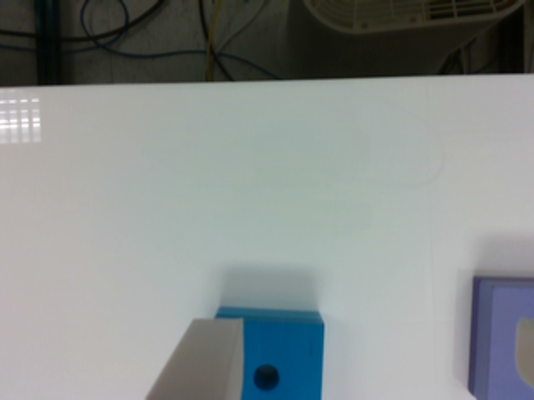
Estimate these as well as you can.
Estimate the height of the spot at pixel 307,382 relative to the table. 2.8 cm
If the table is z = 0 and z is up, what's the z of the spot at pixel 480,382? 1.5 cm
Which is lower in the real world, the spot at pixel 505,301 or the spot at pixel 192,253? the spot at pixel 192,253
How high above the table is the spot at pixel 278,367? 2.8 cm
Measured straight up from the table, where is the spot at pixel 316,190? 0.0 cm
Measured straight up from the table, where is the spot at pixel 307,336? 2.8 cm
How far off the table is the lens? 33.5 cm
